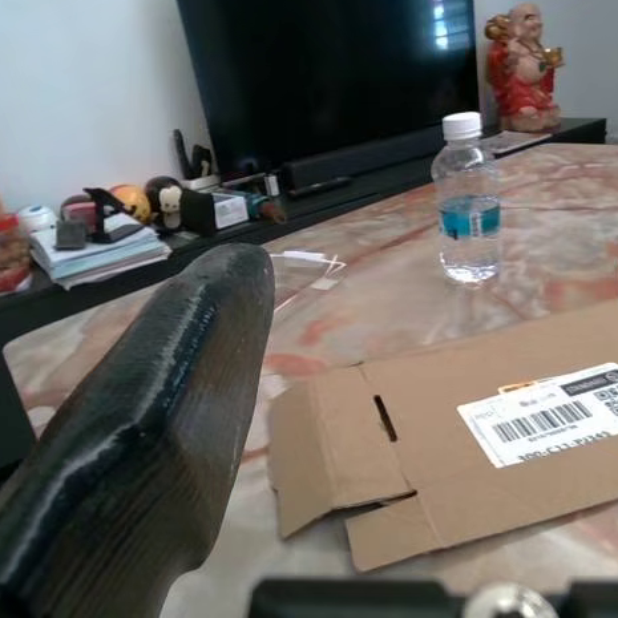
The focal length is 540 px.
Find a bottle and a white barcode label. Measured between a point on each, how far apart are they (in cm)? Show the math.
Bottle: at (464, 173), depth ≈ 41.1 cm
White barcode label: at (556, 415), depth ≈ 26.8 cm
Gap in the image plane ≈ 15.4 cm
Depth gap = 41.1 - 26.8 = 14.3 cm
Distance = sqrt(gap in the image plane^2 + depth gap^2) = sqrt(15.4^2 + 14.3^2) = 21.0 cm
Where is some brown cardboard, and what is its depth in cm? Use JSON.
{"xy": [334, 455], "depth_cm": 25.9}
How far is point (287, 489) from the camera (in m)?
0.253
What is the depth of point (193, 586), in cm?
21.9
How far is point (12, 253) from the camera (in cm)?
113.0
